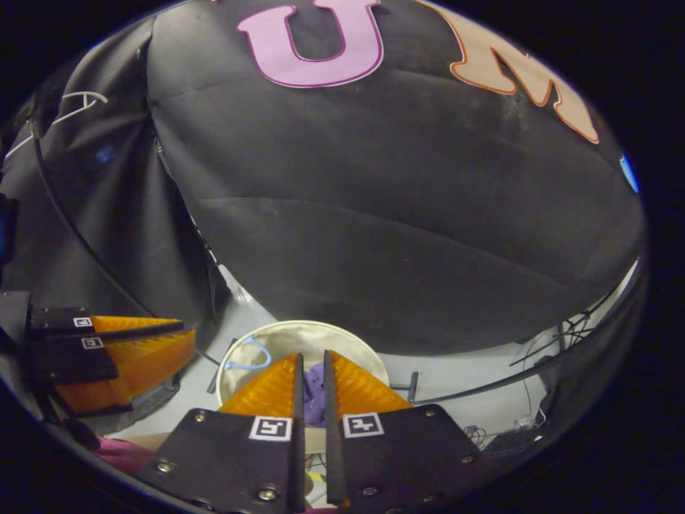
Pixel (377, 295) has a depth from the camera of 634 millimeters.
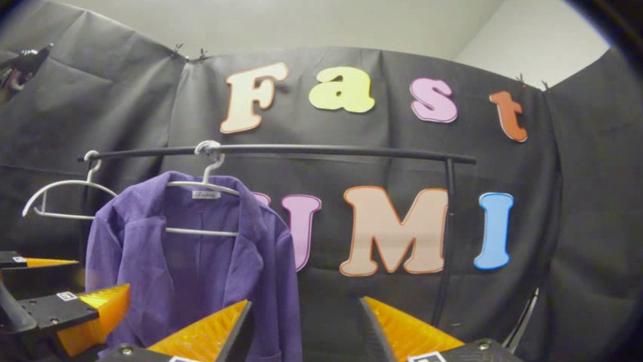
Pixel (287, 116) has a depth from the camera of 849 millimeters.
